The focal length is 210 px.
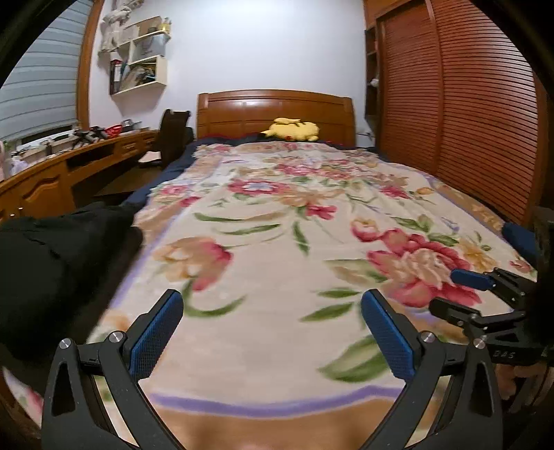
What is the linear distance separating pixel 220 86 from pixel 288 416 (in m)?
1.867

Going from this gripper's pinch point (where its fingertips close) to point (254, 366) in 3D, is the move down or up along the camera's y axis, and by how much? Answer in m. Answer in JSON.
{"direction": "down", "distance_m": 0.088}

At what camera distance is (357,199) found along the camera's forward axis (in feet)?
1.827

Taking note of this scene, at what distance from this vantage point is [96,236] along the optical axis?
0.211 meters

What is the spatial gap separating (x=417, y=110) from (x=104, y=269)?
149.3cm

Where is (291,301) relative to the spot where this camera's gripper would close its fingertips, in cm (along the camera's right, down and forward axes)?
(2.4, 4.8, 11.8)

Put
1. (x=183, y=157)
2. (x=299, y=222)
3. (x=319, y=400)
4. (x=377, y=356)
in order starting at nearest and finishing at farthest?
(x=319, y=400) < (x=377, y=356) < (x=299, y=222) < (x=183, y=157)

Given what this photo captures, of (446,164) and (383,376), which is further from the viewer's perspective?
(446,164)

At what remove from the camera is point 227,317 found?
0.726ft

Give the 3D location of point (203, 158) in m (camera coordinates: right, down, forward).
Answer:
(-0.367, -0.409, 1.074)

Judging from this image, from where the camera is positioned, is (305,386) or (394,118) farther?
(394,118)

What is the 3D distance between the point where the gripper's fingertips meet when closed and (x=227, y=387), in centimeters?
10.5

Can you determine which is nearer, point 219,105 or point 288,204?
point 288,204

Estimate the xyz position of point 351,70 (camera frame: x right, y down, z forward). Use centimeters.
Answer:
(69.4, -139.9, 134.8)

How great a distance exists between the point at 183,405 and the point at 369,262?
0.315 meters

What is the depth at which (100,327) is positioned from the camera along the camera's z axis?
6.93 inches

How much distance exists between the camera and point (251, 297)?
25.0 centimetres

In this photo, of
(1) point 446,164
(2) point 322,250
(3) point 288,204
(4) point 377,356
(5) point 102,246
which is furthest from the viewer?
(1) point 446,164

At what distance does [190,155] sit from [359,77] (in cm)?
155.7

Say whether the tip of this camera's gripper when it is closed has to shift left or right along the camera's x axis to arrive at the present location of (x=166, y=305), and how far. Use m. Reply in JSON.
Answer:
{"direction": "left", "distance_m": 0.050}

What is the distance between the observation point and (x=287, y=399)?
0.462ft

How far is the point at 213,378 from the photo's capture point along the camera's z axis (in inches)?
5.97

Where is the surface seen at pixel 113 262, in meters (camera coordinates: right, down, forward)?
(-0.224, 0.041, 0.242)

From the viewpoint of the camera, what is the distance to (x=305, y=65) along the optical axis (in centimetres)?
133.5

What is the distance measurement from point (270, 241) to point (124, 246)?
0.809 ft

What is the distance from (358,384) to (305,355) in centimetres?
6.1

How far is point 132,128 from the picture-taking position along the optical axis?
1376mm
